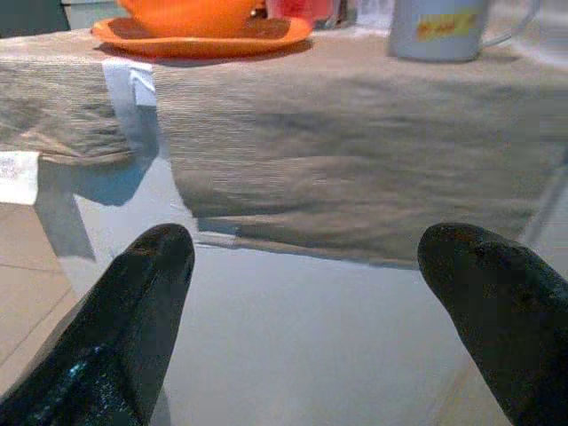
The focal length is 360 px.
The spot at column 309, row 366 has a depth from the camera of 19.5 inches.
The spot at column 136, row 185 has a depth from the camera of 14.9 inches.
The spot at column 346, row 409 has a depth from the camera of 21.1 inches.
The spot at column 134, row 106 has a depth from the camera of 12.2 inches.
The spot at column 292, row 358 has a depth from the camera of 19.4 inches.
